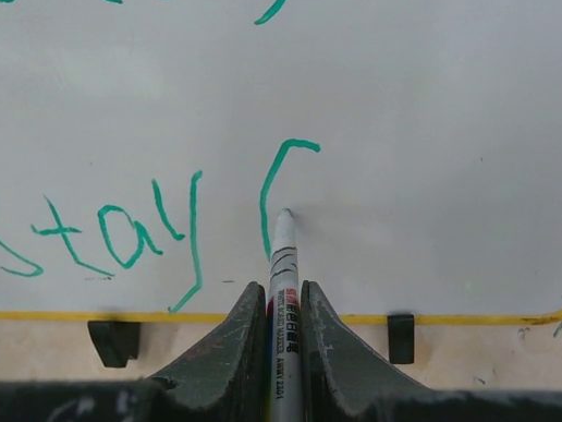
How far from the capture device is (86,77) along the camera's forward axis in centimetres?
18.9

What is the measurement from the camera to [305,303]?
12.3 centimetres

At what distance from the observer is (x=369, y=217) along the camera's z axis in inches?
8.13

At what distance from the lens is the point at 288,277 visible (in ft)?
0.485

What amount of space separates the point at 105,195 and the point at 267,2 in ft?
0.373

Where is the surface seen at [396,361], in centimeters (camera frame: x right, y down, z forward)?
(6.0, 7.7, 23.8)

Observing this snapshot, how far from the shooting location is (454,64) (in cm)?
16.7

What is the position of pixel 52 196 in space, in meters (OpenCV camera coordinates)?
(-0.106, -0.006, 0.223)

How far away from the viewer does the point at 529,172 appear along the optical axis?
18.5 centimetres

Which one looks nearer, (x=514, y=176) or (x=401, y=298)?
(x=514, y=176)

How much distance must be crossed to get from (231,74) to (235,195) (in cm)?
5.4

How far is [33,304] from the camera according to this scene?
26.6 cm

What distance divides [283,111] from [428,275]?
10.3 cm

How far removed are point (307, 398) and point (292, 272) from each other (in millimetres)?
58

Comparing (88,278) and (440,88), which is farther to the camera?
(88,278)

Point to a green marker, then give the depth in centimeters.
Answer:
[284,322], 12.1 centimeters

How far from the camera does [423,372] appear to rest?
25.1cm

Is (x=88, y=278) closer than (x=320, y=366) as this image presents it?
No
